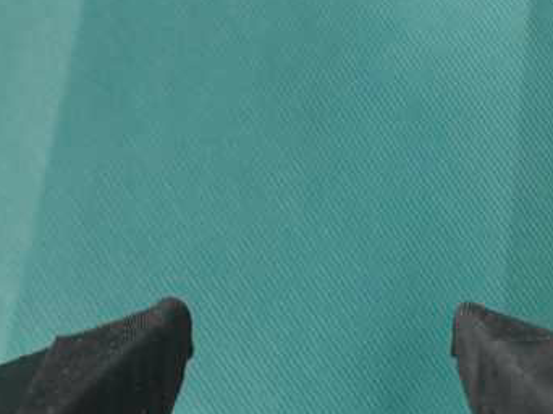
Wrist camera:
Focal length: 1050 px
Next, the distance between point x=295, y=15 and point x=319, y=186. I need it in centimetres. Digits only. 4.5
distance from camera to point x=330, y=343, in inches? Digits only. 9.8
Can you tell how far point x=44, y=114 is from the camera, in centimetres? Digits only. 25.3
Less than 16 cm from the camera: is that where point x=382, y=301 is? No.
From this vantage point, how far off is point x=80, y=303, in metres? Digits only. 0.243
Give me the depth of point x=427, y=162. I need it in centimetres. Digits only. 26.3
